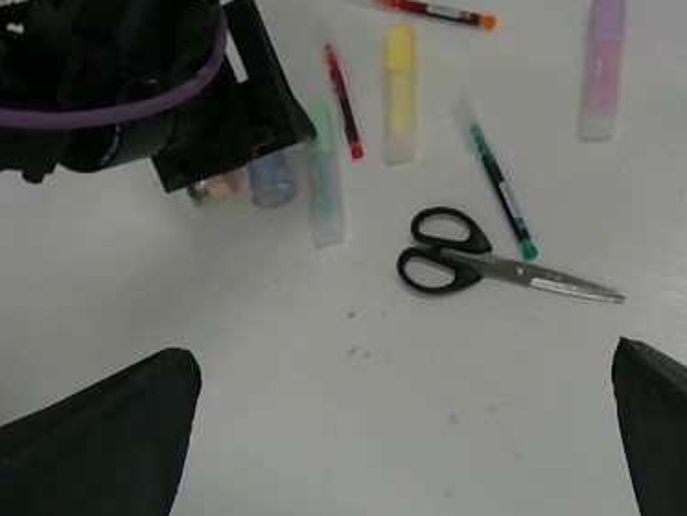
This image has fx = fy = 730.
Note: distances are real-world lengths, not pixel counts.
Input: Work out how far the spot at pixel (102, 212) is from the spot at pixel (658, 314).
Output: 18.5 in
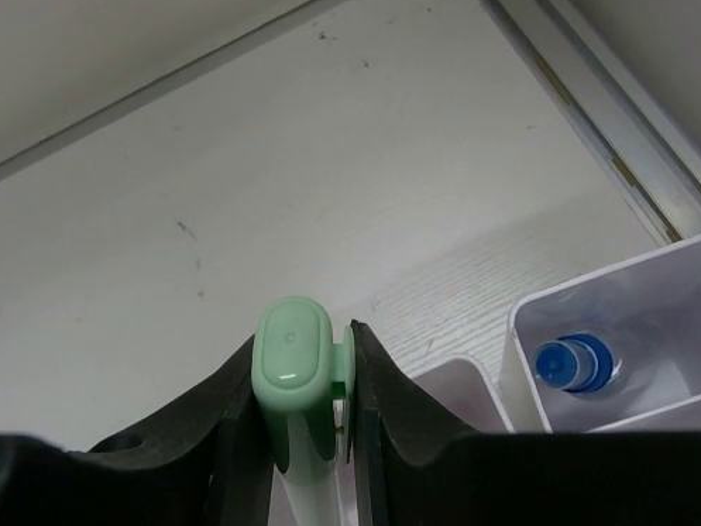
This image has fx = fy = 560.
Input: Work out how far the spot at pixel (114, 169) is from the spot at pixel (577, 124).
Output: 13.2 in
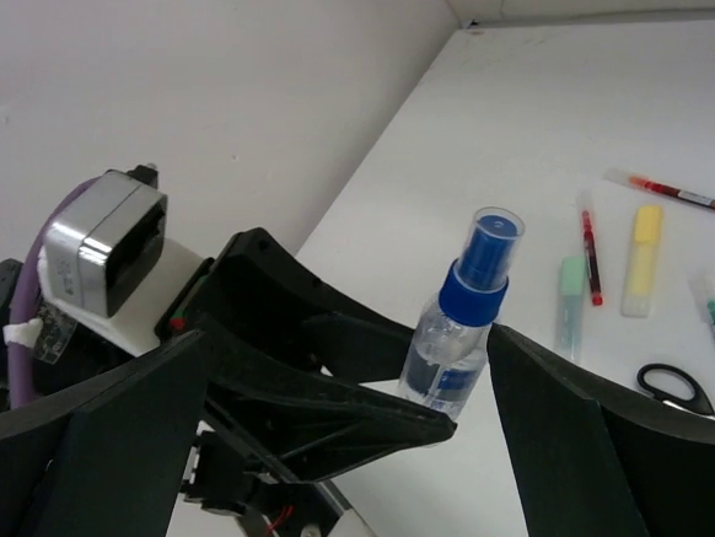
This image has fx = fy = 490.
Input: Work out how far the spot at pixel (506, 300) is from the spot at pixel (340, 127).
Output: 18.1 in
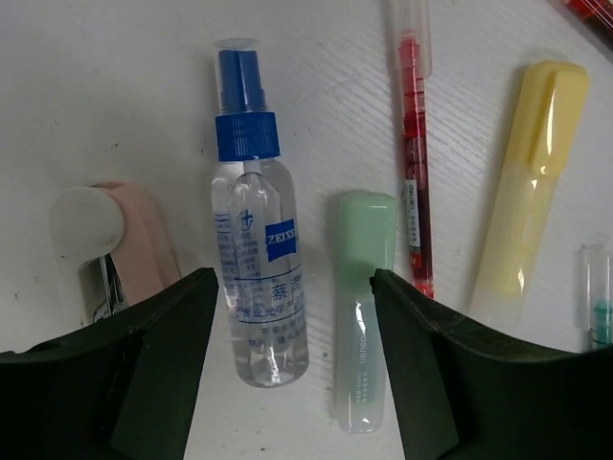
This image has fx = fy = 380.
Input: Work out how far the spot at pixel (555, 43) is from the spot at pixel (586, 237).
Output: 3.5 in
